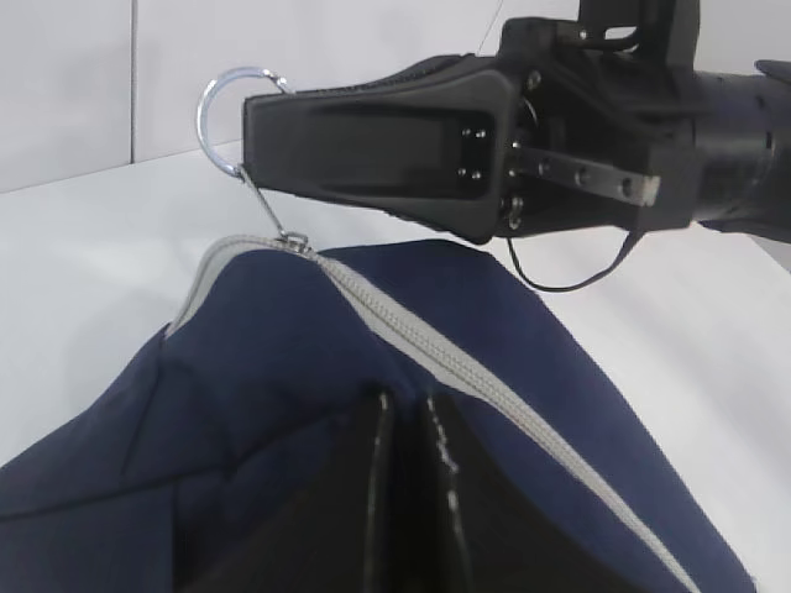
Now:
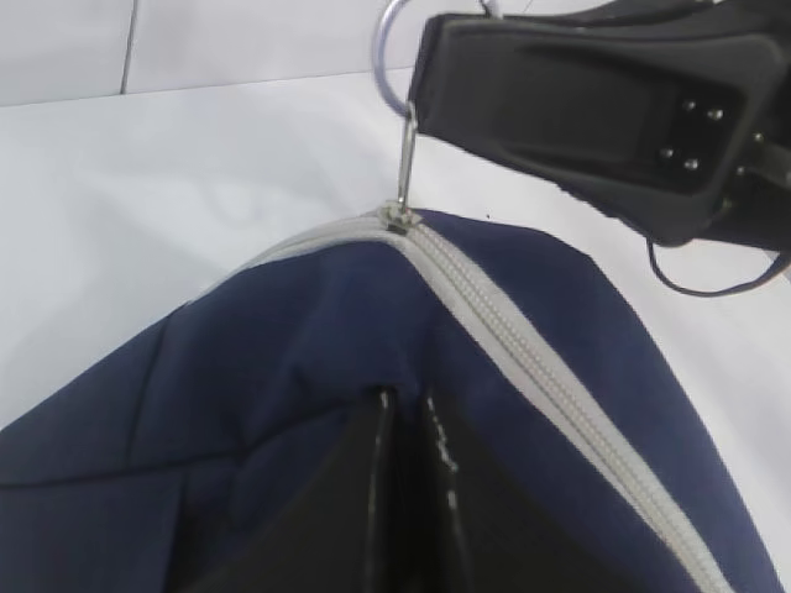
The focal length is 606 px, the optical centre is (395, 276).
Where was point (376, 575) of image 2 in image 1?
on the gripper
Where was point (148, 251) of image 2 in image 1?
[156, 297]
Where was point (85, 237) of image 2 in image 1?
[103, 291]
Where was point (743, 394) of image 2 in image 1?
[723, 373]
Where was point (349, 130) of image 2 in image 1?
hidden
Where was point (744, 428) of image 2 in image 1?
[725, 403]
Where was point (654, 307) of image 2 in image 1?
[627, 300]
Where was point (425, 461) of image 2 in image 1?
on the gripper
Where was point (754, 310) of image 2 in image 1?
[734, 294]
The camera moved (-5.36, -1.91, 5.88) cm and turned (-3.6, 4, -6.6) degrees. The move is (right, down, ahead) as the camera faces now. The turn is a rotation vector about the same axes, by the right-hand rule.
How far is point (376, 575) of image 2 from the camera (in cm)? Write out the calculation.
In image 1: it moves with the camera, so can't triangulate
Depth ≈ 6.3 cm
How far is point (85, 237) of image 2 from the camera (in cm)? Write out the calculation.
In image 1: (103, 291)
Lens distortion: small
Corrected for the turn = (103, 291) rotated by (3.6, -4, 6.6) degrees = (51, 215)
Shift in x = 51 - 85 = -34 px
Pixels from centre = 51 - 395 = -344 px
Depth = (focal length * move right - pixels from centre * move ahead) / shift = (606 * (-5.36) - (-344) * 5.88) / (-34) = (-3248.16 - (-2022.72)) / (-34) = -1225.44 / (-34) = 36.0 cm
